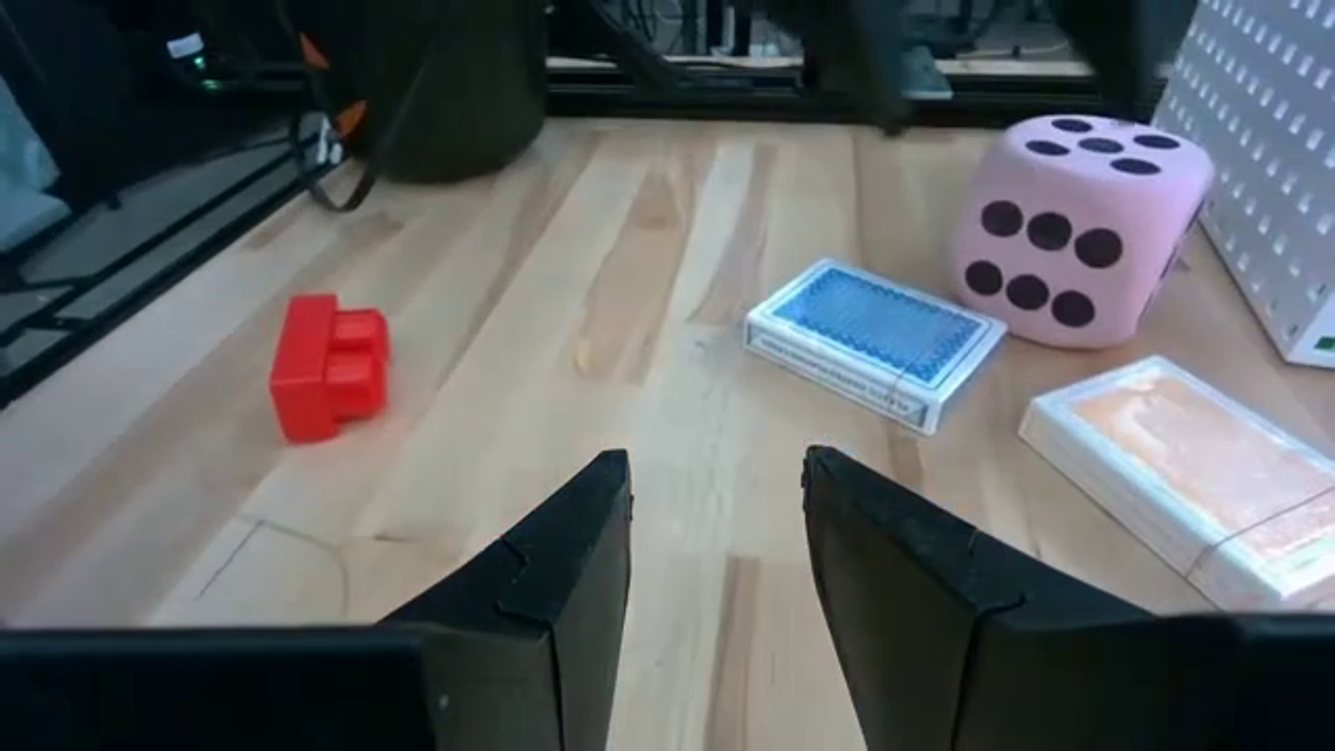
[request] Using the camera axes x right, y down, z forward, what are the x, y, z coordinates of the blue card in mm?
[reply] (88, -13, 279)
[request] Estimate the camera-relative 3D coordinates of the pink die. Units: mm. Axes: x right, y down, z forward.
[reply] (162, -57, 265)
